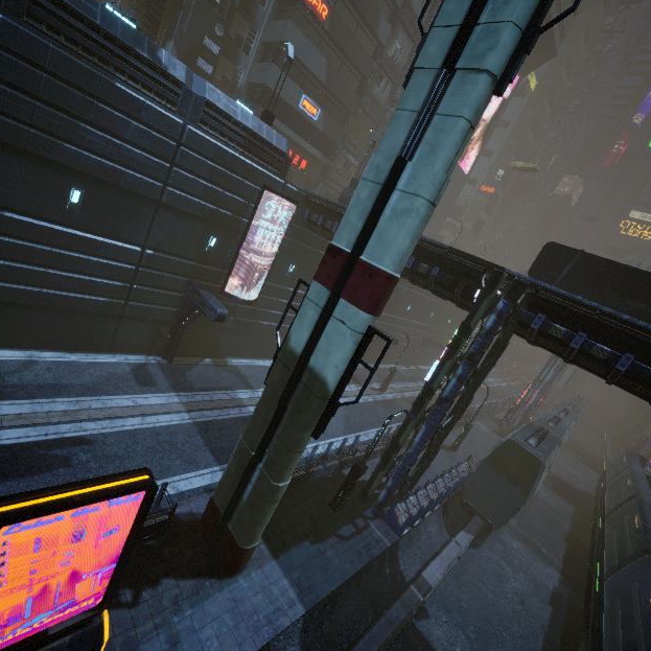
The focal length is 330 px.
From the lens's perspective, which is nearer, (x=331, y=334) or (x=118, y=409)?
(x=331, y=334)

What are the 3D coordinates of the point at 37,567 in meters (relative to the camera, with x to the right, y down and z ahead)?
(-6.83, 5.74, 8.04)

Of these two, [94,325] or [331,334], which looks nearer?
[331,334]

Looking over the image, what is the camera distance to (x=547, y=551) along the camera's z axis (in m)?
21.2

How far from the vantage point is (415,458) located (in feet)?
47.2

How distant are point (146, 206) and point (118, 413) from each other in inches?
365

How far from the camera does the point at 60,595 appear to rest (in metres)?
8.18

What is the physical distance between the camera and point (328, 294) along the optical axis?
8.80 m

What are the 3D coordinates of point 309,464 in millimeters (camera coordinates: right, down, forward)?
(-677, 6121, 14809)

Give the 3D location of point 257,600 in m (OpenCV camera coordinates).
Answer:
(-2.01, 8.16, 10.02)

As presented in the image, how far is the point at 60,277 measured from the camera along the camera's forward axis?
14.5 meters

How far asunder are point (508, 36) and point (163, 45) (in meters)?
25.4

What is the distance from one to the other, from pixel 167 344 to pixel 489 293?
16.7 m

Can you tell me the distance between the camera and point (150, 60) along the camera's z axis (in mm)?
13277

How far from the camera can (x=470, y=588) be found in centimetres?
1558

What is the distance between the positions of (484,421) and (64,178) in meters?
39.4

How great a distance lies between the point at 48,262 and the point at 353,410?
63.3 feet

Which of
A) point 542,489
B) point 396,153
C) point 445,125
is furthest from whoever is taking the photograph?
point 542,489

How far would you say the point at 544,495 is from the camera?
28.6 metres

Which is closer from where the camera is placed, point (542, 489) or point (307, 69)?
point (307, 69)

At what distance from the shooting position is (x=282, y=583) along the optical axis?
35.4 feet

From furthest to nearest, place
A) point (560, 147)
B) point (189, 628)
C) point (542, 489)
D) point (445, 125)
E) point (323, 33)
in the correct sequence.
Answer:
point (560, 147) > point (542, 489) > point (323, 33) > point (189, 628) > point (445, 125)

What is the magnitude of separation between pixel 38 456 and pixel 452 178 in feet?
176
